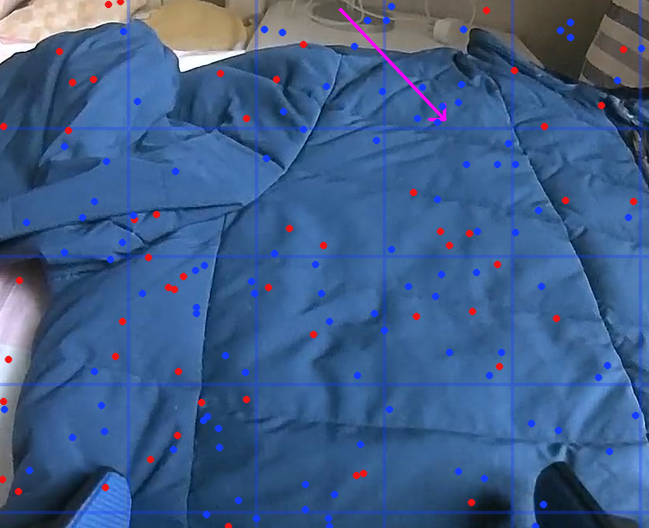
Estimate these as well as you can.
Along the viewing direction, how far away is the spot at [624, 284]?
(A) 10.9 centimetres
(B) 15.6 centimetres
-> B
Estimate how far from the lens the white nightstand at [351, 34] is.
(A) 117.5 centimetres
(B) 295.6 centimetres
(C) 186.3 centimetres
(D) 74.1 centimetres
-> D
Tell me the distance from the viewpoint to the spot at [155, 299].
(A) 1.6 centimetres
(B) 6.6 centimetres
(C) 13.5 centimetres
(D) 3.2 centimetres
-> C
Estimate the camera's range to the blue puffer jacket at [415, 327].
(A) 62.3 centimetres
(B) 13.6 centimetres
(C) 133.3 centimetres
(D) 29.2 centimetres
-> B
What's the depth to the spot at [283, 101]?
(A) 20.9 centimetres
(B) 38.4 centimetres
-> A
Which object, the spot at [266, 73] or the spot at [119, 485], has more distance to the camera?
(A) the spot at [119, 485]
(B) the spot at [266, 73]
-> B
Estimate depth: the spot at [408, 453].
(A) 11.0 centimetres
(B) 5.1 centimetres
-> A
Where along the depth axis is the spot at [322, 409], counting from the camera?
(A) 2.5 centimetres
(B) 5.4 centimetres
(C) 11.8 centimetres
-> C
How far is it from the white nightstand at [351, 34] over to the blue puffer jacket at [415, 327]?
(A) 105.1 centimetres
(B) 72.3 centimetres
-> B
